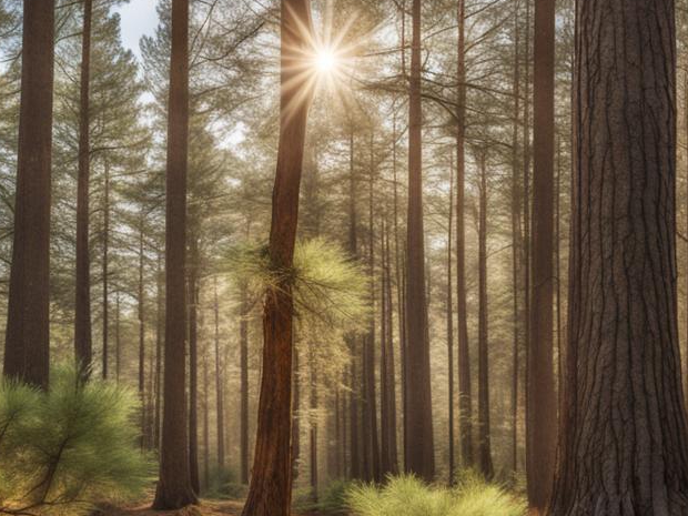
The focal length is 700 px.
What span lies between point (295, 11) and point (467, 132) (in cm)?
694

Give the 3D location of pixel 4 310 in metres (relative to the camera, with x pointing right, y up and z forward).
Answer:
(-11.54, -1.78, 23.34)

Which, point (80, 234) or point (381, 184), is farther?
point (381, 184)

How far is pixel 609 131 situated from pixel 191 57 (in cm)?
1110

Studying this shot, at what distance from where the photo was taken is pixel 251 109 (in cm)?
1510

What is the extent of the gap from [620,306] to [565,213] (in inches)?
679

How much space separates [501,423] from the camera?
30.0 meters

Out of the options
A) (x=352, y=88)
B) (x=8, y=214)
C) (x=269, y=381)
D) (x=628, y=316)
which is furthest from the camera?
(x=8, y=214)

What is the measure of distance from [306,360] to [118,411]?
2342 mm

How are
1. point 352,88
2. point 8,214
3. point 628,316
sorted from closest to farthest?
point 628,316 < point 352,88 < point 8,214

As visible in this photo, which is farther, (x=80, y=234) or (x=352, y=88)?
(x=80, y=234)

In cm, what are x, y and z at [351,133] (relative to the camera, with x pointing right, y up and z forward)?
(16, 297, 1688)

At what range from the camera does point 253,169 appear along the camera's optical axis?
63.7 ft

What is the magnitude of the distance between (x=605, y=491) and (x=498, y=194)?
1715 cm

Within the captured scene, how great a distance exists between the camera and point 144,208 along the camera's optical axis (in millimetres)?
20674

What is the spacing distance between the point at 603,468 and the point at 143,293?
69.4ft

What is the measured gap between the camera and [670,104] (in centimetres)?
474

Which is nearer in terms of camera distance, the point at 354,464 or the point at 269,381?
the point at 269,381

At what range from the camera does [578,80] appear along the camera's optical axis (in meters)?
4.92

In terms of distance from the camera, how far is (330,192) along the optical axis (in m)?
18.4

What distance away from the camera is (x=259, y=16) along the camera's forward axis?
9429 mm

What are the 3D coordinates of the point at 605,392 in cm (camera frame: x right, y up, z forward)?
(166, -86, 450)

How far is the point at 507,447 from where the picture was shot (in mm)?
36595
